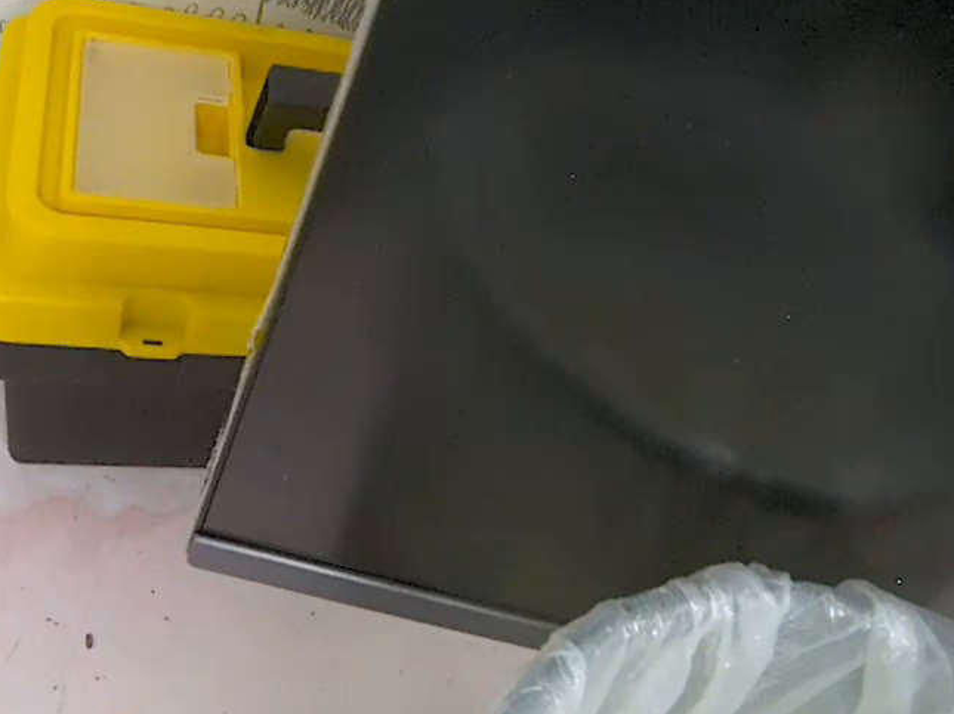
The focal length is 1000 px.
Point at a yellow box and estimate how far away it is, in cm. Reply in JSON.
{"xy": [127, 237], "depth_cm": 40.4}
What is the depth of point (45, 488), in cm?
52.2
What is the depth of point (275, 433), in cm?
27.3
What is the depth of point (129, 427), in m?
0.499
